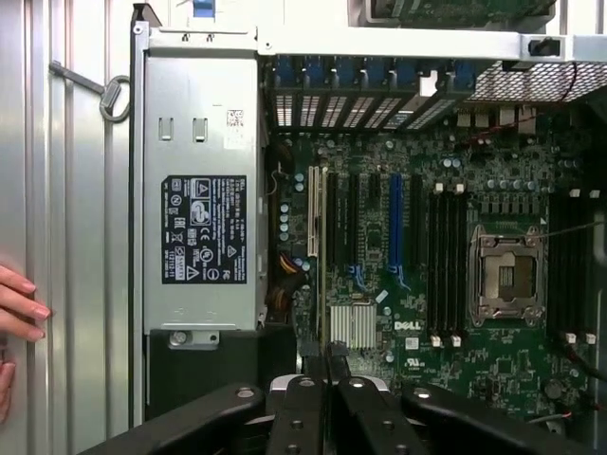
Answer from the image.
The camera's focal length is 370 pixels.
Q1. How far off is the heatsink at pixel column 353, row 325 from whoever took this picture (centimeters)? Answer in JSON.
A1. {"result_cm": 36.3}

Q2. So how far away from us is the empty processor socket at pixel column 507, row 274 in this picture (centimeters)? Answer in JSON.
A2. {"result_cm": 37.3}

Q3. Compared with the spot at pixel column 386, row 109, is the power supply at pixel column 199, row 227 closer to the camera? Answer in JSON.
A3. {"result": true}

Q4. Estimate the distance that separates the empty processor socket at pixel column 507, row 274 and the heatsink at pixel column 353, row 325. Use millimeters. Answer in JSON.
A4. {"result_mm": 165}

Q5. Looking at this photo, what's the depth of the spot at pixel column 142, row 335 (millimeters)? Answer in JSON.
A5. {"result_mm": 218}

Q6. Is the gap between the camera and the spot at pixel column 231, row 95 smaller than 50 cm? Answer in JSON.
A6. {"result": true}

